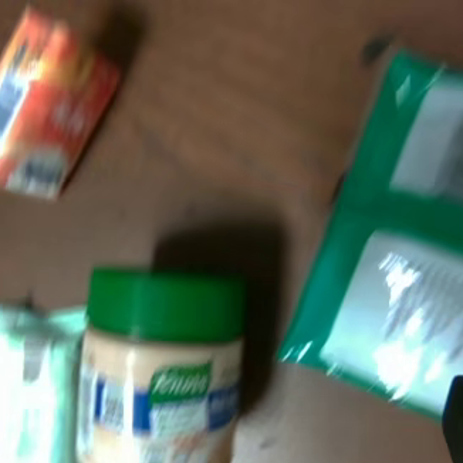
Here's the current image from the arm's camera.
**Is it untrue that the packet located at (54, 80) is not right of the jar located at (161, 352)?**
no

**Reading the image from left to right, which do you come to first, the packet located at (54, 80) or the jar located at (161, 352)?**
the packet

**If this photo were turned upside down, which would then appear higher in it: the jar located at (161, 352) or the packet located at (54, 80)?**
the jar

